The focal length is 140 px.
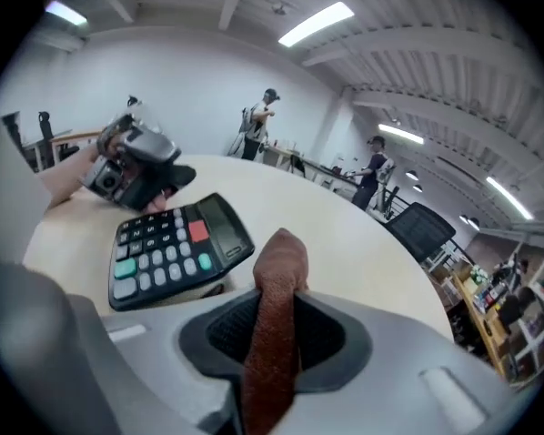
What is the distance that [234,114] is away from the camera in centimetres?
240.4

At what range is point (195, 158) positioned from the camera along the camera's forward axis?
0.457m

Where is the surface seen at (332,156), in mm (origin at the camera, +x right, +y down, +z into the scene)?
(1688, -1716, 3504)

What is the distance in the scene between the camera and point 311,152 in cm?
351.1

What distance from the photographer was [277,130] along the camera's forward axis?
2.871m

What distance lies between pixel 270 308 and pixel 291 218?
0.265 m

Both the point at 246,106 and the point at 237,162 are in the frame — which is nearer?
the point at 237,162

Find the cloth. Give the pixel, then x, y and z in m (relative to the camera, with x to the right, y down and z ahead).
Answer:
[277, 298], at (0.003, 0.051, 0.078)

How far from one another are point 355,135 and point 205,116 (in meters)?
4.213

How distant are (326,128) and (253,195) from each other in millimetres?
3922

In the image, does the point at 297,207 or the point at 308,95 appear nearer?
the point at 297,207

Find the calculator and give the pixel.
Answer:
[172, 247]

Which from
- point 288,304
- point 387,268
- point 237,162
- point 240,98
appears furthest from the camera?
point 240,98

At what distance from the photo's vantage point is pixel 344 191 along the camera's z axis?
15.167 feet

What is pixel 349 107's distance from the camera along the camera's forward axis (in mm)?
2800

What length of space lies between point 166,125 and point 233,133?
1.359m

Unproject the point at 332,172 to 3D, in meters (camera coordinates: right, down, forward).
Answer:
(0.851, -0.643, 1.799)

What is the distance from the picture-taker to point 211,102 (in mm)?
2111

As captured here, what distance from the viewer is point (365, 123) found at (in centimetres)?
339.4
